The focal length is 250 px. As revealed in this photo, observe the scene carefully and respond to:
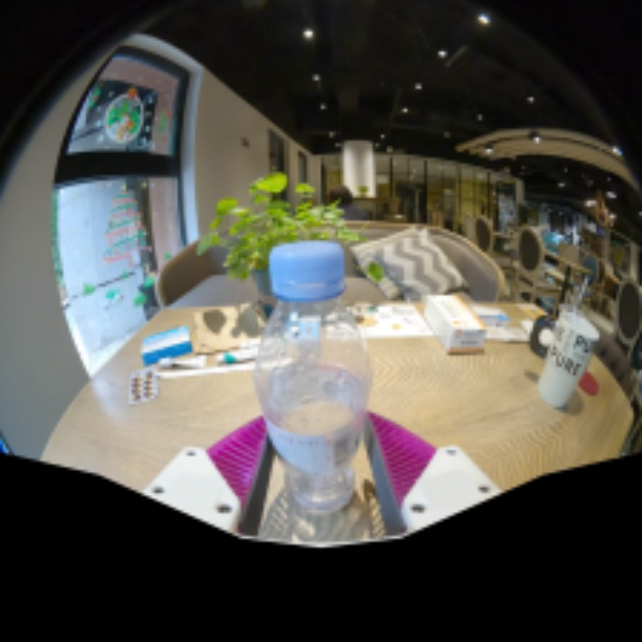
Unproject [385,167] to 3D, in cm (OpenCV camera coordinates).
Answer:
(151.9, -367.2, 510.9)

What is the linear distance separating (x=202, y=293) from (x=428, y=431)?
1.28 metres

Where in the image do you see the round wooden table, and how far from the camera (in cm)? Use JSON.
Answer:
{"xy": [159, 402], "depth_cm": 29.3}

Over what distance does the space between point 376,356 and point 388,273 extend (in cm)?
93.6

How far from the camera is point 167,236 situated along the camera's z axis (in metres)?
1.43

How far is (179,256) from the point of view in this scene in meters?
1.22

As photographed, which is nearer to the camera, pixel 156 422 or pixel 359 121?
pixel 156 422

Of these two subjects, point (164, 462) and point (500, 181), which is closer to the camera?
point (164, 462)

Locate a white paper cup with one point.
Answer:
[568,351]

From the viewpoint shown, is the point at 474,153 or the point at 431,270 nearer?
the point at 431,270

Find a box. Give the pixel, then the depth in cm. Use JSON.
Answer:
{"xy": [454, 325], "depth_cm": 38.3}

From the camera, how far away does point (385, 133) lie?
4.05m

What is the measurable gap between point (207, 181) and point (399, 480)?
83.90 inches

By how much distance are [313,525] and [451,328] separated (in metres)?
0.36

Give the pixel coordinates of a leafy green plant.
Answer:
[279, 216]

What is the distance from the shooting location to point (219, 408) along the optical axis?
297mm

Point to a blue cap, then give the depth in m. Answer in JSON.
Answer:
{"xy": [308, 270], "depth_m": 0.087}

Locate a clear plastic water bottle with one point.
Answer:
[310, 388]

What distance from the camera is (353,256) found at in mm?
1444

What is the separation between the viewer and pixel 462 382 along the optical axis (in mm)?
326

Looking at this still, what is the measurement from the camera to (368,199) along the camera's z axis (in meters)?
4.38

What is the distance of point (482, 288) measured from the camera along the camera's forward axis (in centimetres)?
111.4

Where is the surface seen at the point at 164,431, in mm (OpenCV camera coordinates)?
(-201, 142, 248)
